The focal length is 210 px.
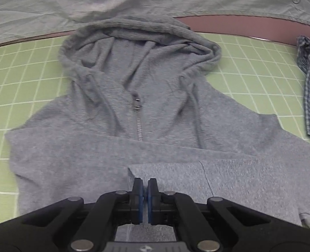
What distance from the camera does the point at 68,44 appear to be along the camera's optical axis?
0.33 metres

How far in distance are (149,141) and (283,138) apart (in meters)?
0.21

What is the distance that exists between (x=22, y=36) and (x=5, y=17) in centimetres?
6.4

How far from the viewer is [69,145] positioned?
0.22 metres

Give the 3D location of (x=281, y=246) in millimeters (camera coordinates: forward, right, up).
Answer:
(53, 42, -39)

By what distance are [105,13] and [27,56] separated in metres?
0.17

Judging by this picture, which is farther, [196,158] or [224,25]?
[224,25]

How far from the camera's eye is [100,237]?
6.2cm

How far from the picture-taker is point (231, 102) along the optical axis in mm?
303

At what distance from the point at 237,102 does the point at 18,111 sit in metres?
0.33

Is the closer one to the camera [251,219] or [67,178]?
[251,219]

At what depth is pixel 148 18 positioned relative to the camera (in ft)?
1.15

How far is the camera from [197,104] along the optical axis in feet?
0.92

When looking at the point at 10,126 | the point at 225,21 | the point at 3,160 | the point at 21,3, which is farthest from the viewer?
the point at 225,21

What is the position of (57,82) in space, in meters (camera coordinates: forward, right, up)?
(0.310, -0.154, 0.070)

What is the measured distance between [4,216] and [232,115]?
0.33 m

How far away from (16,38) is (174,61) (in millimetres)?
338

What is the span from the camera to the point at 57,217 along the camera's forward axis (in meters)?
0.07

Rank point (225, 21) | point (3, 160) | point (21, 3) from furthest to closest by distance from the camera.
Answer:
point (225, 21) → point (21, 3) → point (3, 160)

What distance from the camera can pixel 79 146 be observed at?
224 mm

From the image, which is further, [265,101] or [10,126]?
[265,101]

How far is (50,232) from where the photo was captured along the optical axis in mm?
61

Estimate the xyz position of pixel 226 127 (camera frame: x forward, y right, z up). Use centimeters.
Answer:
(26.4, 9.2, -0.2)
